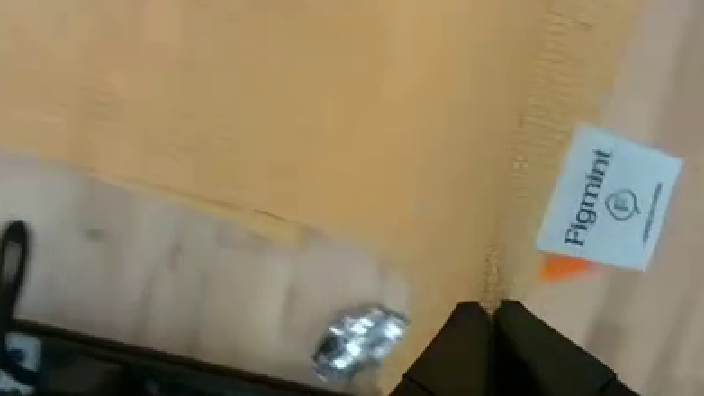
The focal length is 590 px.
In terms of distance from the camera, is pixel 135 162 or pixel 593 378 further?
pixel 135 162

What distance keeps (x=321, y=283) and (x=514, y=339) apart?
25.9cm

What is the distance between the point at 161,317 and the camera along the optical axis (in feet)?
1.135

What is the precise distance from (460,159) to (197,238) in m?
0.154

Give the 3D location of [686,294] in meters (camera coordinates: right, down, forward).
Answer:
(0.197, 0.057, 0.321)

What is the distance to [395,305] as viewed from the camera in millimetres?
335

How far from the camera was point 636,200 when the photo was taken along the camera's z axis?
12.45 inches

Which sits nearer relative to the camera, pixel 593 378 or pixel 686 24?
pixel 593 378

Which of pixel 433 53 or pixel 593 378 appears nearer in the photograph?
pixel 593 378

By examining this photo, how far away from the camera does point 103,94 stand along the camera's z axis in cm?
33.2

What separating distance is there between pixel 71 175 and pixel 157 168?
0.157ft

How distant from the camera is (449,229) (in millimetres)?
330

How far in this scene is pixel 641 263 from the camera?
321 millimetres

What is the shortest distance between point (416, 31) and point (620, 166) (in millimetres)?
136

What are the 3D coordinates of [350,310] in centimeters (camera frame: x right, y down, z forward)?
(0.0, 6.5, 33.7)

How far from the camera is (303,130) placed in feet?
1.079

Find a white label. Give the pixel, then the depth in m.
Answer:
[614,206], 0.318 m

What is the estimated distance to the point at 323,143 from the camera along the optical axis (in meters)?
0.328
